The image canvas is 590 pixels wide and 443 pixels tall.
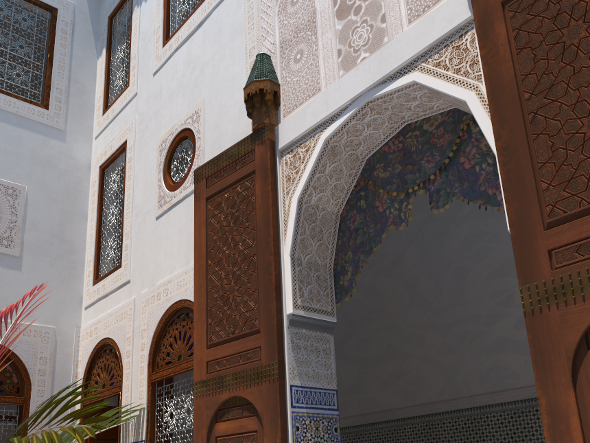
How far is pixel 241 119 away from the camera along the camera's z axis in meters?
3.23

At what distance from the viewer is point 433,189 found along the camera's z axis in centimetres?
247

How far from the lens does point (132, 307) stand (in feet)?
12.2

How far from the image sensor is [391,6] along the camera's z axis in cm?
252

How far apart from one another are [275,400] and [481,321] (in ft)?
8.32

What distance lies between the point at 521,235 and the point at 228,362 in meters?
1.44

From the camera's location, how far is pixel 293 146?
280cm

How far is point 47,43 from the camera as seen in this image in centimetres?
631

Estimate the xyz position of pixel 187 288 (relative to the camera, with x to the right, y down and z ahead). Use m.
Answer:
(-0.58, 0.36, 3.24)

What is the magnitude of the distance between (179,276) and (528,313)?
6.99 feet

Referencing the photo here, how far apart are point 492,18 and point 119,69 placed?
11.6ft

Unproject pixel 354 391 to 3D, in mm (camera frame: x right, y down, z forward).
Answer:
(529, 1508, 5201)

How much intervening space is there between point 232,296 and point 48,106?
2885 millimetres

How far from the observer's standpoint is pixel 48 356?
4051 millimetres

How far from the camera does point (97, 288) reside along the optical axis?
4.20m

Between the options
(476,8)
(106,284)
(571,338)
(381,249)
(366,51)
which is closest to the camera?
(571,338)

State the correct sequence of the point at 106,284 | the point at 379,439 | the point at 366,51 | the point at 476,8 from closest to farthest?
the point at 476,8 → the point at 366,51 → the point at 106,284 → the point at 379,439

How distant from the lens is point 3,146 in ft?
14.6

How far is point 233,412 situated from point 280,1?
203 centimetres

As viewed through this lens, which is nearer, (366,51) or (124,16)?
(366,51)

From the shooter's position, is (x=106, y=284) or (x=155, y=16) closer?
(x=106, y=284)

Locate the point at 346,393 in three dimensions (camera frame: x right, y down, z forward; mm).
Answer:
(467, 1539, 5264)

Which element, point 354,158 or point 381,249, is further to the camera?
point 381,249
